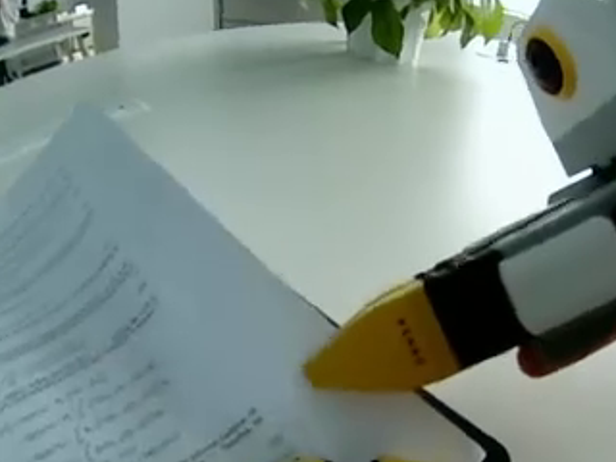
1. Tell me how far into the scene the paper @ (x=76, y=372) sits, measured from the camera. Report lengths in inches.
5.4 inches
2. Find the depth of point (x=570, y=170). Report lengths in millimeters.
137 millimeters
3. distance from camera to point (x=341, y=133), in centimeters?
36.1 centimeters
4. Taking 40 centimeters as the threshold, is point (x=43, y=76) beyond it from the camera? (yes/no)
Yes
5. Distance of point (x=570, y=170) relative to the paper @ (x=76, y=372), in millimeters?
214 millimeters
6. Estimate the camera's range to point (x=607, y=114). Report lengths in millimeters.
100 millimeters
